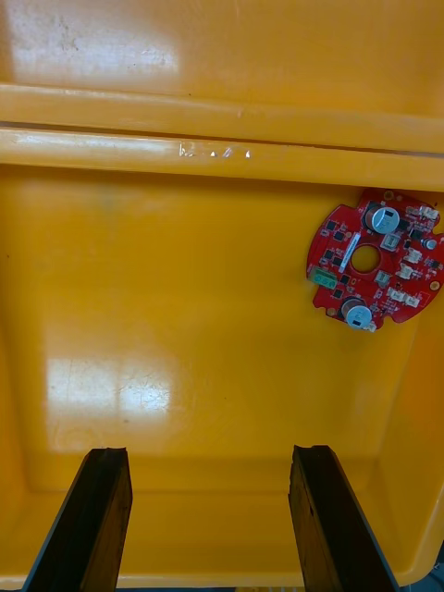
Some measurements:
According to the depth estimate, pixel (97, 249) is 23.8 centimeters from the camera.
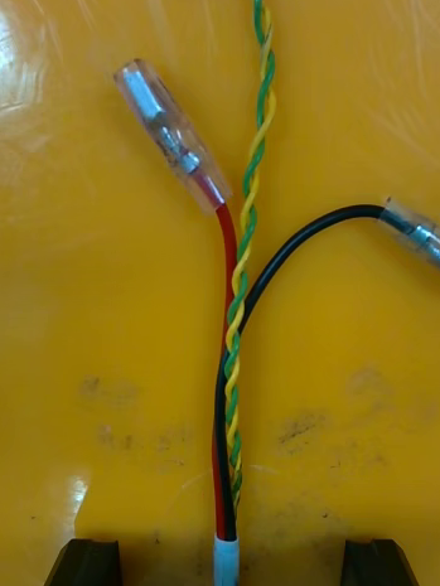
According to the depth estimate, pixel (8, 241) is 8.4 centimeters from the camera.
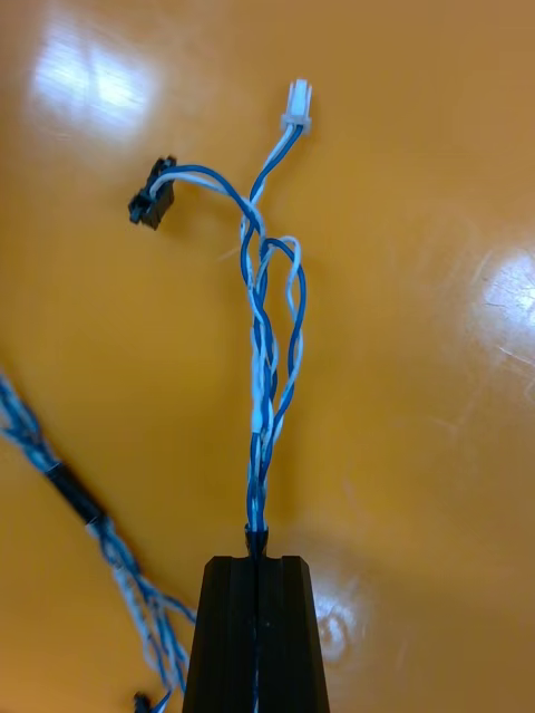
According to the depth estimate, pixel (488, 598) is 12.1 centimeters from the camera.
